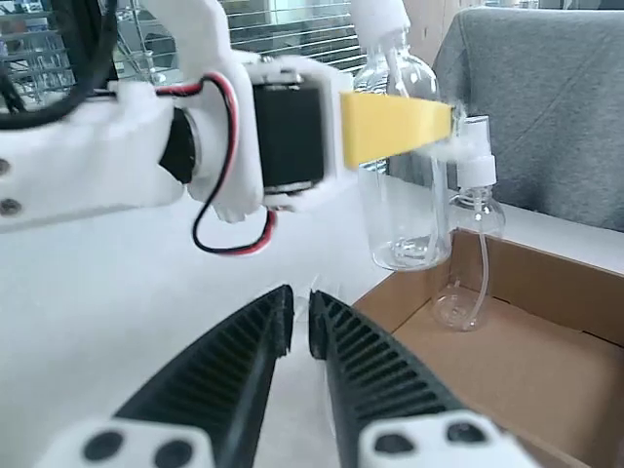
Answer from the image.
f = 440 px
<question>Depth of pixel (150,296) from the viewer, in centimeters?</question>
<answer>40.8 centimeters.</answer>
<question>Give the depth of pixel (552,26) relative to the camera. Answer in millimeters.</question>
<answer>461 millimeters.</answer>
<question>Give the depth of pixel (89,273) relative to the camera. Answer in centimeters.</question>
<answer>44.5 centimeters.</answer>
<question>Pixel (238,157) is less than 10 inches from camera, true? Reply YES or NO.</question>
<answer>YES.</answer>
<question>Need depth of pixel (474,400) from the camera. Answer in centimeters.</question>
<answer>27.5 centimeters.</answer>
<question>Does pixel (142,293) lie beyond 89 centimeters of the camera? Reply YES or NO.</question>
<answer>NO.</answer>
